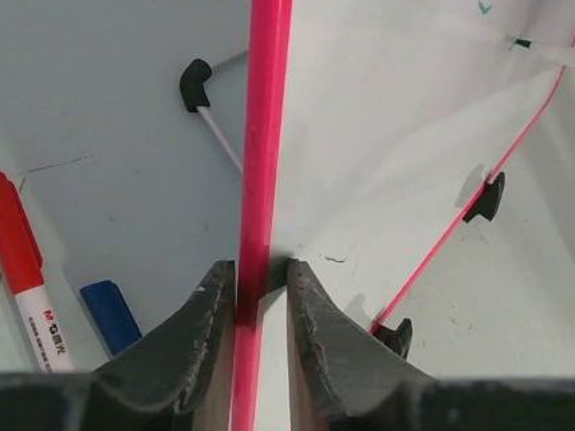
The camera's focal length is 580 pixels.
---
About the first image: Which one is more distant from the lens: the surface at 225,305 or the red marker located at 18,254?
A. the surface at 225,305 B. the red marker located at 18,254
B
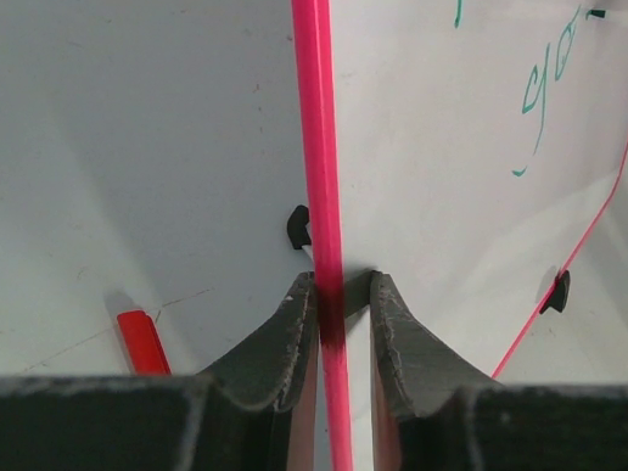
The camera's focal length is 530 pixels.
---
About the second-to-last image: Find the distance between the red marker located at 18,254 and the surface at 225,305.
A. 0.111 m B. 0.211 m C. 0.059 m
A
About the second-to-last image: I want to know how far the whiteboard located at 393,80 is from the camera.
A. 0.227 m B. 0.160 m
B
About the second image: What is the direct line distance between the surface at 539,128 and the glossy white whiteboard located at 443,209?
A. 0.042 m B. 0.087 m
B
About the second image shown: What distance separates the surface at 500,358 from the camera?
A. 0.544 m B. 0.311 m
B
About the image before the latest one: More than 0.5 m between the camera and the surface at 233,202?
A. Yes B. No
B
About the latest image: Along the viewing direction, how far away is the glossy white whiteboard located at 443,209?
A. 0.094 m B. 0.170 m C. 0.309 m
B
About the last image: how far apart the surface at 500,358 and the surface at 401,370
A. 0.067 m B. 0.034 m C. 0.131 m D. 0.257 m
D
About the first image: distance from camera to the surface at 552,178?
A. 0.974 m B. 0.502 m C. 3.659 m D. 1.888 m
B
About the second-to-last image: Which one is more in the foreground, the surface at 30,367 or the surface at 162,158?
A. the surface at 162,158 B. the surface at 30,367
B
